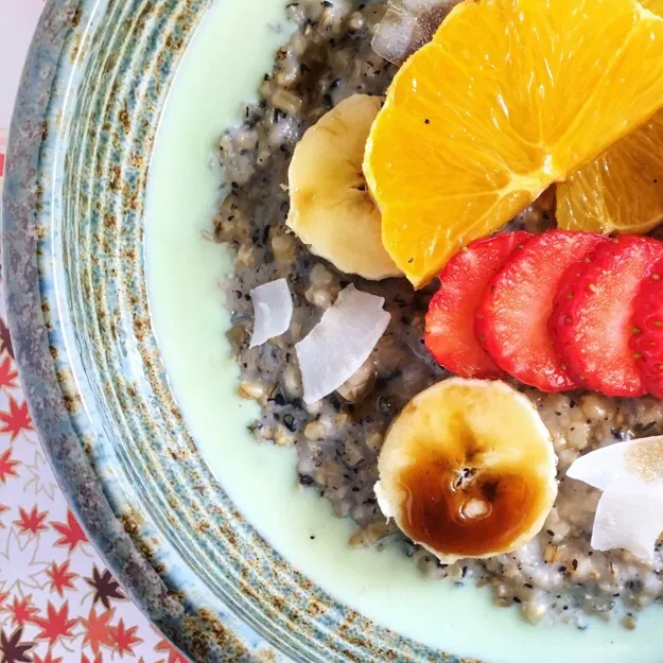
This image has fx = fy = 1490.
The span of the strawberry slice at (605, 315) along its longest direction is 2.4 cm.
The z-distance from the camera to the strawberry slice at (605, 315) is 23.1 cm.
